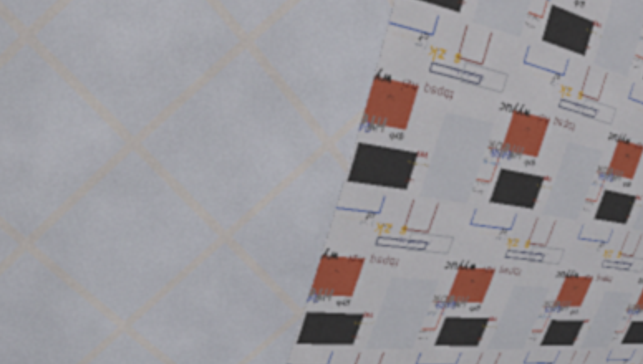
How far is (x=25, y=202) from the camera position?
16.7 cm

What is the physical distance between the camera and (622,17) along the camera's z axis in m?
0.227

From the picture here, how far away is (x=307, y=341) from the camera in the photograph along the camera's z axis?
22.0 centimetres

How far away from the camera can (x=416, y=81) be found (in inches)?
7.94

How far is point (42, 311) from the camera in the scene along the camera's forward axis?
179 mm

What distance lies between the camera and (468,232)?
0.231 meters

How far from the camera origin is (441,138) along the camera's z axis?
0.212m

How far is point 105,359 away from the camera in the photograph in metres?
0.193

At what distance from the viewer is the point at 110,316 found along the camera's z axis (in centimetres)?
18.8
